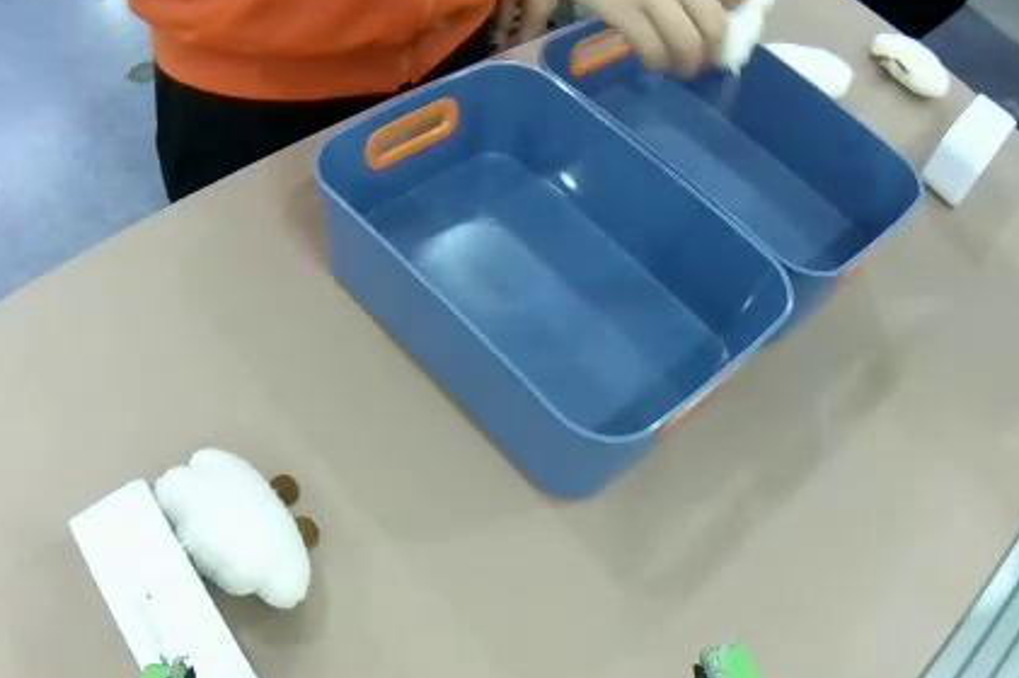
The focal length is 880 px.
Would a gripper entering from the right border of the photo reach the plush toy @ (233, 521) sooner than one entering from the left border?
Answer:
no
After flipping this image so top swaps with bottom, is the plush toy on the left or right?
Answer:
left
